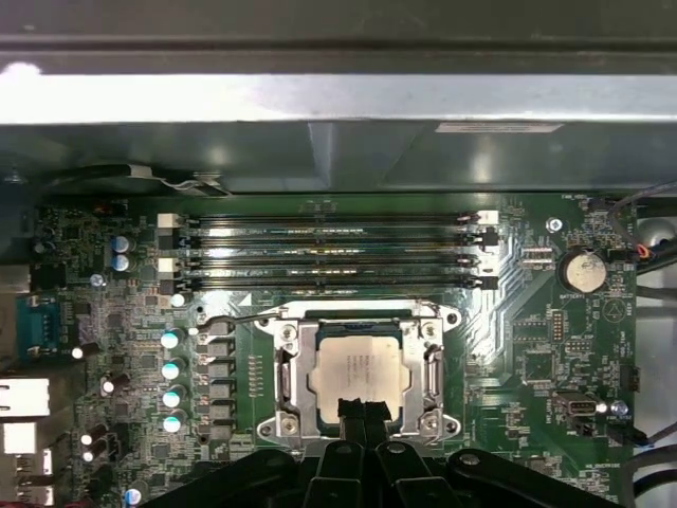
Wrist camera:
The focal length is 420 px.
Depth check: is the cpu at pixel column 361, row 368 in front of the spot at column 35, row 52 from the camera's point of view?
no

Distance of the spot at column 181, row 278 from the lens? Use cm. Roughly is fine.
20 cm

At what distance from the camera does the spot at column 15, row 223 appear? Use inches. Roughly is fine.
6 in

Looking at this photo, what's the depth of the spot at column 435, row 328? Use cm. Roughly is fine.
21 cm

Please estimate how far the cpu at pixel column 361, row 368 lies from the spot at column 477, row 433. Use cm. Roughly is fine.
7 cm

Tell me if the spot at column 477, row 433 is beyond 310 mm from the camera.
no

